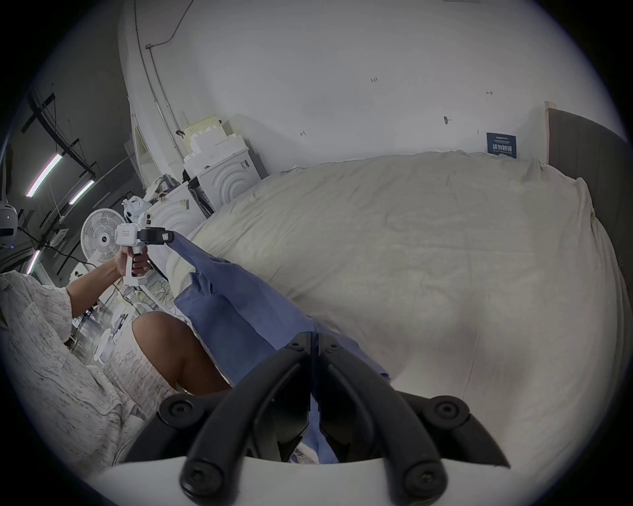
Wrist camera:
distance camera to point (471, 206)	13.9 inches
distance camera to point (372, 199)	21.4 inches
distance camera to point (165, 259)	43.5 inches
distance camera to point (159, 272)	43.7 inches
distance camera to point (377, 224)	17.4 inches
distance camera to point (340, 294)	13.0 inches
